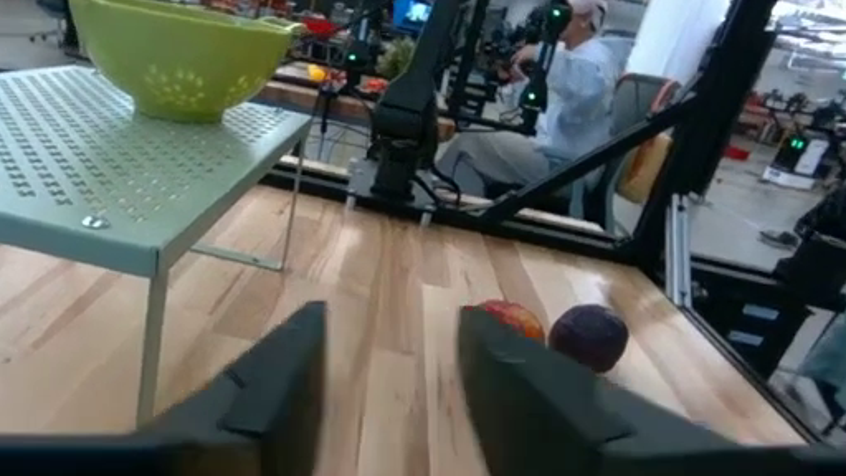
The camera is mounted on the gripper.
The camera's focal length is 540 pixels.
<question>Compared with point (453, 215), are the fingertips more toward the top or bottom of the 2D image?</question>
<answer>bottom</answer>
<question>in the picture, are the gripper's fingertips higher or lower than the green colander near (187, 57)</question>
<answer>lower</answer>
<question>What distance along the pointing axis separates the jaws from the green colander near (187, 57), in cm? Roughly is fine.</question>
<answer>25</answer>
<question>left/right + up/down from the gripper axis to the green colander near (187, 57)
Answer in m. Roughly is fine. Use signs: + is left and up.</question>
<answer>0.11, 0.05</answer>
